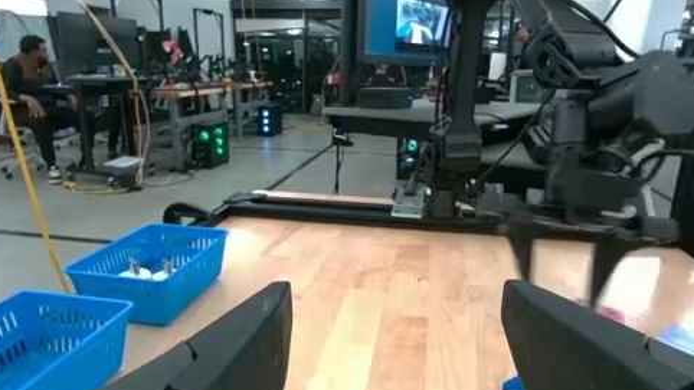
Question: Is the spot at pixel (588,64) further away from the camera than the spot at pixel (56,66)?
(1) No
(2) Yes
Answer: (1)

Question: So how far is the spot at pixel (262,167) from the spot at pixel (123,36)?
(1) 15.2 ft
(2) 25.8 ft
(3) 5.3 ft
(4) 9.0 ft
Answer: (3)

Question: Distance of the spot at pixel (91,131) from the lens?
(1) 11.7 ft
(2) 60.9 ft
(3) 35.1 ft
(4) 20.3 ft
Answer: (1)

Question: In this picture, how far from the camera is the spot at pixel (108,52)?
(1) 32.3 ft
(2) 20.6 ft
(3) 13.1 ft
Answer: (3)

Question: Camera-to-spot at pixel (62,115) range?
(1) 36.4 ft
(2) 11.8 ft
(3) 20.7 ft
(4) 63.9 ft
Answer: (2)

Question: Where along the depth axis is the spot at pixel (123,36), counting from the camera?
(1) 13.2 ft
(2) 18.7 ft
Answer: (1)

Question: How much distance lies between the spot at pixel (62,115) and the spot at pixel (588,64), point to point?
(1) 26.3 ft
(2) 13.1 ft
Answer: (2)

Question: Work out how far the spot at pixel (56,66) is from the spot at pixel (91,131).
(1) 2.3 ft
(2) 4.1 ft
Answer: (1)

